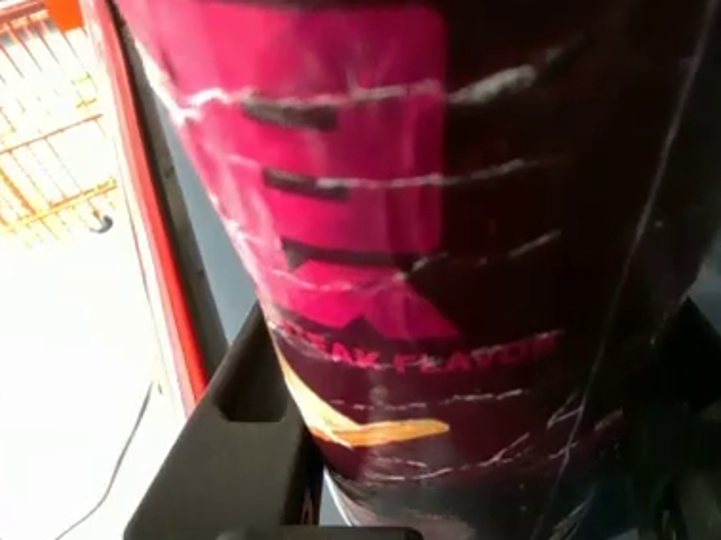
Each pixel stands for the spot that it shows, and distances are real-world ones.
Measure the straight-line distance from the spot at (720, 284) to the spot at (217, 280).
Around 15.8 cm.

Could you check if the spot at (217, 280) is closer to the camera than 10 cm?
no

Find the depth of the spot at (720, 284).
The camera is 18.3 cm from the spot at (720, 284).

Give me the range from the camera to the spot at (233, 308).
Maybe 19.7 cm.

